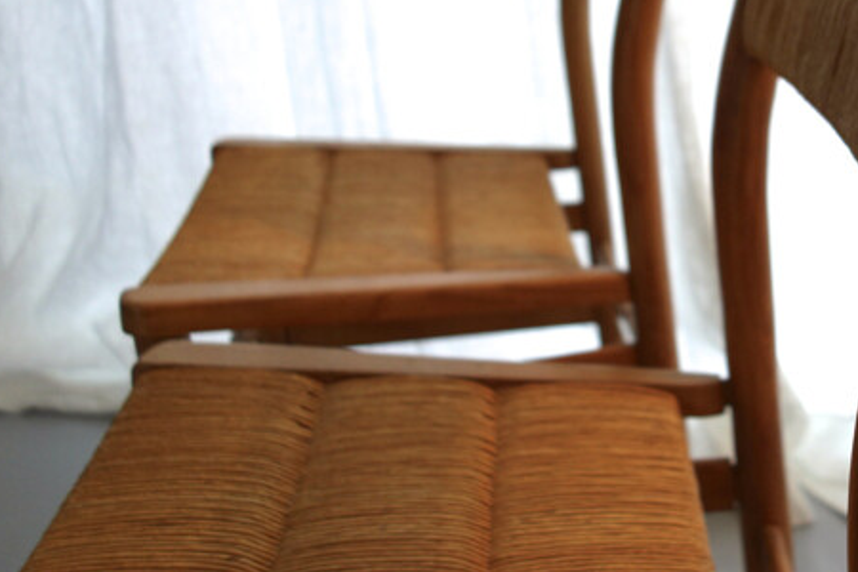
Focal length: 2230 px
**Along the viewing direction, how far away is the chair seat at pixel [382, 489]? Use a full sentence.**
The chair seat at pixel [382, 489] is at a depth of 1.32m.

